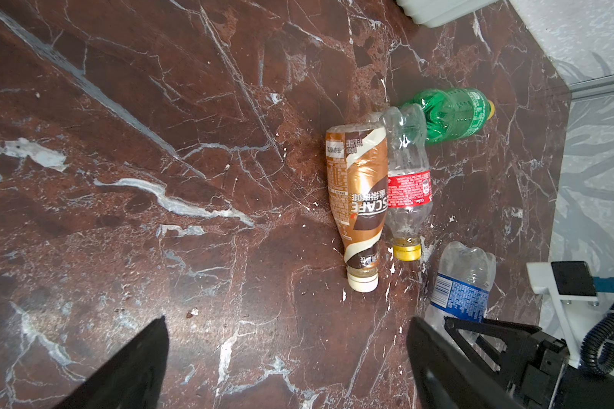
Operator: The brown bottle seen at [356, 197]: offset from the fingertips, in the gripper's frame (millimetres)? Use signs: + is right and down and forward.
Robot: (66, 26, 147)
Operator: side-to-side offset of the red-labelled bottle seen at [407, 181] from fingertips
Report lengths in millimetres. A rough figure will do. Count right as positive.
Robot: 126
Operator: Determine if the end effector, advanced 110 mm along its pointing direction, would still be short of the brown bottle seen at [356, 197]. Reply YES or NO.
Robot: YES.
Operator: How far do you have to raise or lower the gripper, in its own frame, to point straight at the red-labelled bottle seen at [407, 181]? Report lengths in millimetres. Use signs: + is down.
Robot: 25
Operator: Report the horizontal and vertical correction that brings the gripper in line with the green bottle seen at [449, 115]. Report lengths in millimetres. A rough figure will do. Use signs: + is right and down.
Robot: (186, -27)
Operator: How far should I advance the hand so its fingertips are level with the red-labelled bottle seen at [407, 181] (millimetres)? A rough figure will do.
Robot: 175
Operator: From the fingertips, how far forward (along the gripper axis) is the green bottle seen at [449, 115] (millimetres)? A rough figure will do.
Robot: 228
